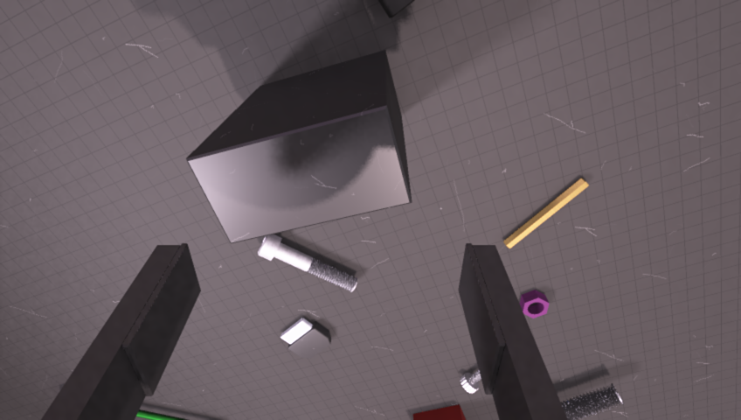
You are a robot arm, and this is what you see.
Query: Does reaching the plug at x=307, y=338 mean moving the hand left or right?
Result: left
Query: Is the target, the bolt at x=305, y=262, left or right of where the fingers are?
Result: left
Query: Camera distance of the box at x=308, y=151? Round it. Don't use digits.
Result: fourteen centimetres
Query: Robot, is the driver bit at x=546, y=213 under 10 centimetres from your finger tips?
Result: nope
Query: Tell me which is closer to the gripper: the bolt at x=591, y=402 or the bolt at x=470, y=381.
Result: the bolt at x=470, y=381
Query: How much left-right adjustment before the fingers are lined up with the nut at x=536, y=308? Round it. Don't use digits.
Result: thirteen centimetres to the right
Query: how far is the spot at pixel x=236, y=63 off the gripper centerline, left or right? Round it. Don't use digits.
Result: six centimetres to the left
